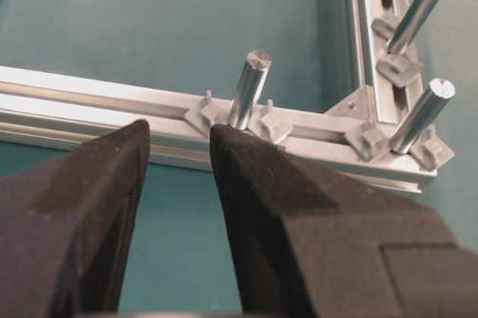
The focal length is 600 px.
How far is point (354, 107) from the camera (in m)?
0.35
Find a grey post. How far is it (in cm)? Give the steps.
Location: (257, 62)
Opposite edges: (237, 86), (261, 94)
Span in pixels = sqrt((261 - 237)^2 + (94 - 86)^2) = 25 px
Physical span ≈ 1.2 cm
Depth = focal length * physical span / span in pixels = 600 * 1.2 / 25 = 28.8 cm
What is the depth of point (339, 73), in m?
0.39
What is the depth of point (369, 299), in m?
0.07
